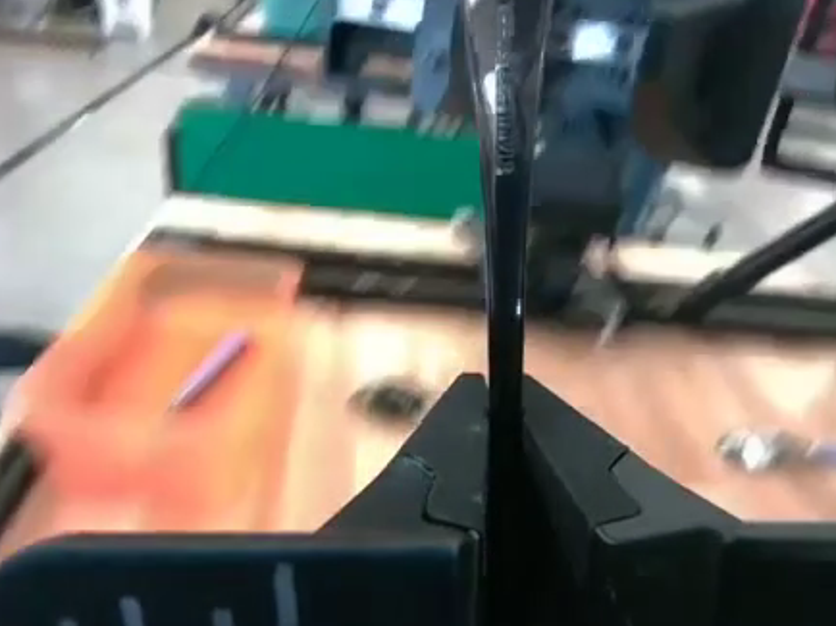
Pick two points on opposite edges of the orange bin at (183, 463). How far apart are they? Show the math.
Actual size ≈ 16.8 cm
Opposite edges: (24, 381), (289, 397)
Size in the image = sqrt((289 - 24)^2 + (397 - 381)^2) = 265 px
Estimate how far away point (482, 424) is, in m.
0.084
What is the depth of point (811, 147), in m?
0.195
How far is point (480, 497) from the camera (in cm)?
6.4
